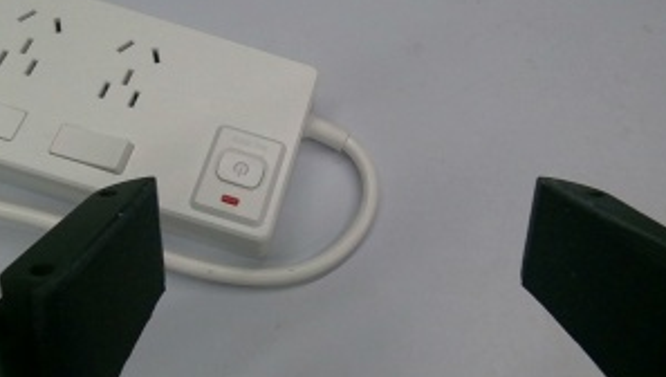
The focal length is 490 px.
How much distance separates the camera from the power button at <238, 171>? Reply in plain English. -> The power button at <238, 171> appears at a camera distance of 7.5 inches.
